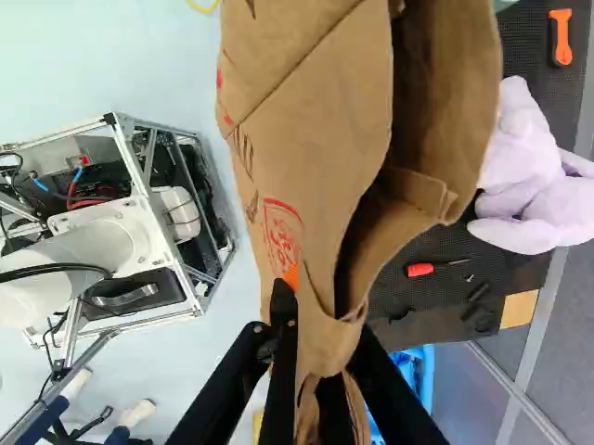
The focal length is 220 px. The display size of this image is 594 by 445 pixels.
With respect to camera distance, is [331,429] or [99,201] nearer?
[331,429]

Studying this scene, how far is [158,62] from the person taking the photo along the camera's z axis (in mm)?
880

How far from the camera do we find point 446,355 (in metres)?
1.142

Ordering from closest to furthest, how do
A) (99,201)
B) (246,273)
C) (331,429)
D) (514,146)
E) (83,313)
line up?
(331,429)
(514,146)
(99,201)
(83,313)
(246,273)

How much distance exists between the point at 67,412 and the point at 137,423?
49.9 centimetres

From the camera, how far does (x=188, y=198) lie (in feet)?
2.277

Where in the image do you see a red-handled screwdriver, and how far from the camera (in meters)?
(422, 269), 0.521 meters

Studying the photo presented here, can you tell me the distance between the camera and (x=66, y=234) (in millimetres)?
421

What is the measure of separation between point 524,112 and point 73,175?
1062 mm

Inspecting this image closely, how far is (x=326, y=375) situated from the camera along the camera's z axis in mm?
94

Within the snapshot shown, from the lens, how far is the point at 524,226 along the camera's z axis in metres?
0.356

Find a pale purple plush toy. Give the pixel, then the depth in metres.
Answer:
(529, 177), 0.352 metres

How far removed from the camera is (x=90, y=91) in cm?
88.8

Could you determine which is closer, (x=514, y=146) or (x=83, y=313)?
(x=514, y=146)

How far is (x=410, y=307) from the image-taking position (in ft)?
1.903

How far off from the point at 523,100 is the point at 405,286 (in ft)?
1.395

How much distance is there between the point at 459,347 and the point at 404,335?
66.4cm

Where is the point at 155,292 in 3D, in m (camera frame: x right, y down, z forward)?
(-0.436, 0.179, 0.641)

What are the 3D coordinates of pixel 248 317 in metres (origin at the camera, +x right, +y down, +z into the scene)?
(-0.341, 0.518, 1.324)
